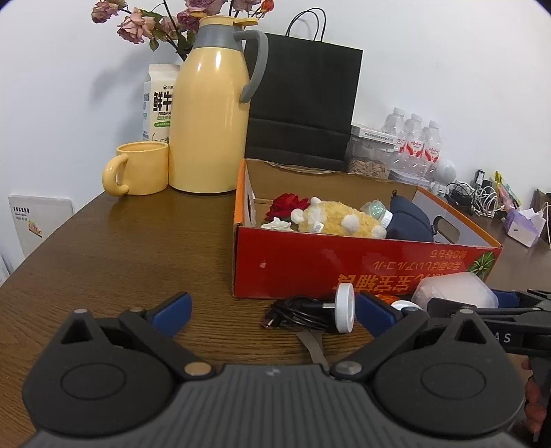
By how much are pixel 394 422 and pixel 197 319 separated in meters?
0.174

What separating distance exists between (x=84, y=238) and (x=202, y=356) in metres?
0.222

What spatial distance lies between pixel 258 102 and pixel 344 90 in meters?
0.185

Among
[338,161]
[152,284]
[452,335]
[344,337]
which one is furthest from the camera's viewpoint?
[338,161]

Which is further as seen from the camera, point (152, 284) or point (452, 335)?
point (152, 284)

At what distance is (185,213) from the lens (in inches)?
13.71

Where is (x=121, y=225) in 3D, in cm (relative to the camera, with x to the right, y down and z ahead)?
(-19.8, -0.6, 29.2)

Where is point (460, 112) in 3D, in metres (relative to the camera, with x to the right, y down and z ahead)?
(0.583, -0.368, 0.586)

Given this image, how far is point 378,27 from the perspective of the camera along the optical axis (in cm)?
48.3

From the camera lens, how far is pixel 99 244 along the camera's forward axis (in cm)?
25.0

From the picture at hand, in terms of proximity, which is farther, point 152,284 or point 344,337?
point 152,284

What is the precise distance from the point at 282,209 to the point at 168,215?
15.6 centimetres

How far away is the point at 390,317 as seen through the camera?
3.89 inches

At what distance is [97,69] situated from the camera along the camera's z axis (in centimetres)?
48.9

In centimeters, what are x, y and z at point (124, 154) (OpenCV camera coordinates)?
(-23.4, -11.8, 34.1)

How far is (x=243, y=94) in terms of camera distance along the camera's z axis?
355 mm

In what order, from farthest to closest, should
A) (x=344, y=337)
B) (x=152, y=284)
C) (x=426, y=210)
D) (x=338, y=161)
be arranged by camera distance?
(x=338, y=161), (x=426, y=210), (x=152, y=284), (x=344, y=337)

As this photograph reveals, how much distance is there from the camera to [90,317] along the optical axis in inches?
2.89

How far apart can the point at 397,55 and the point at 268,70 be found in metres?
0.380

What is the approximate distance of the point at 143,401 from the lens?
4.3 cm

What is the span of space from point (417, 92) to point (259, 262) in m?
0.694

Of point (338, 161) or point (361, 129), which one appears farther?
point (338, 161)

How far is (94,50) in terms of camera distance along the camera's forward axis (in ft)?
1.502
